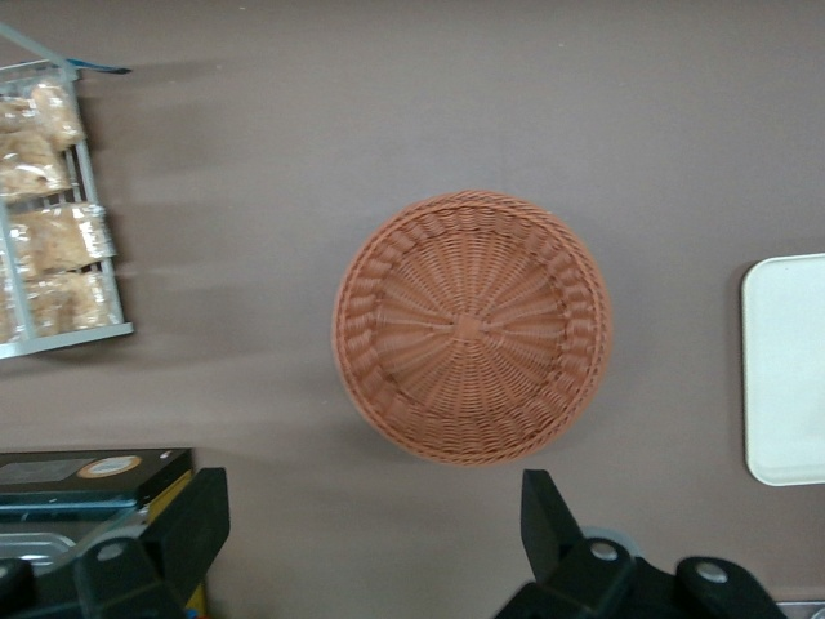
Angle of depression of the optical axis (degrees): 84 degrees
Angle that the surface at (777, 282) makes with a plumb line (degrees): 90 degrees
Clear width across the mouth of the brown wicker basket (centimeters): 27.5 cm
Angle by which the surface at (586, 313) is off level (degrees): 58 degrees
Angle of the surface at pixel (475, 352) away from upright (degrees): 89 degrees
